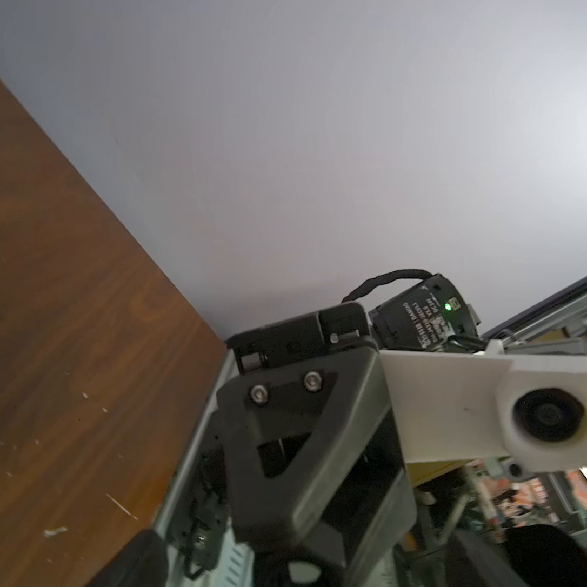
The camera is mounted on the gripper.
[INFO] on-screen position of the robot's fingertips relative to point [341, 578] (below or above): above
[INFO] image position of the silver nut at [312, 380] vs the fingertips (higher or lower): higher
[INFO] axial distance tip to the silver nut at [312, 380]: 4.9cm
